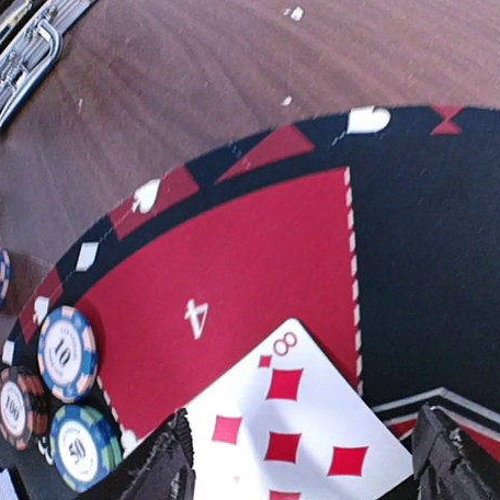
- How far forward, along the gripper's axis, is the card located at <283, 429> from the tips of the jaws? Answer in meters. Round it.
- 0.01 meters
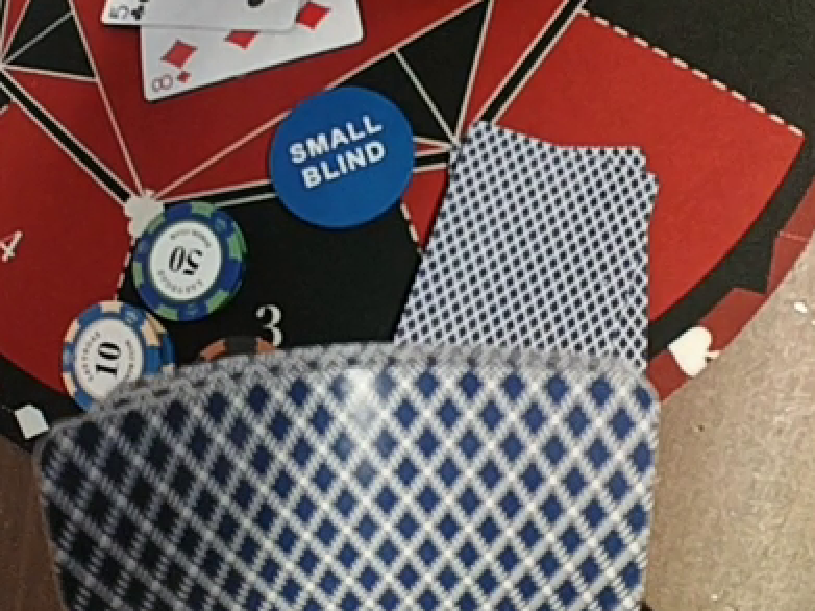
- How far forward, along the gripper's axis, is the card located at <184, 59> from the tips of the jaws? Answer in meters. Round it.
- 0.19 meters
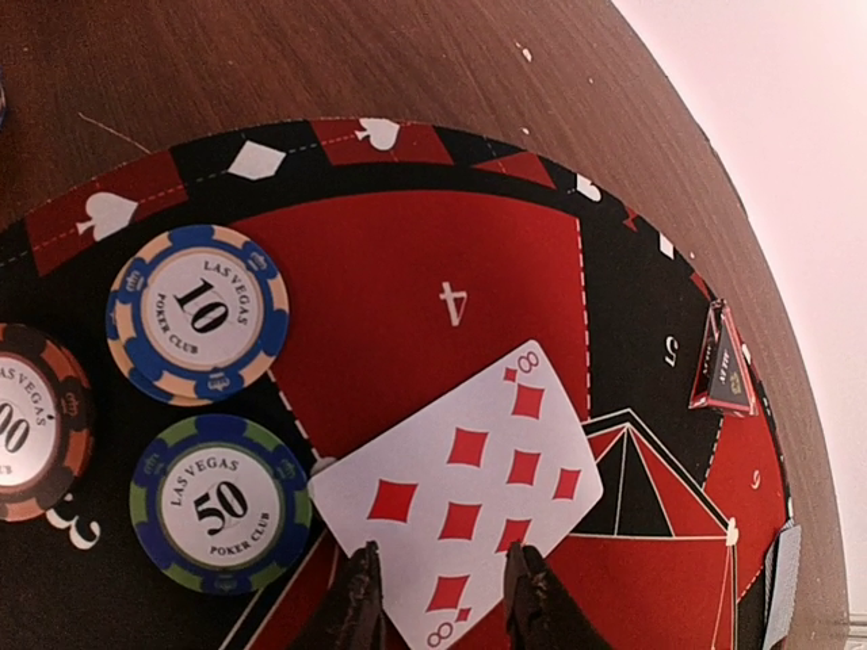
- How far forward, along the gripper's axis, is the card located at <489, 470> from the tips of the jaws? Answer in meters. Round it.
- 0.04 meters
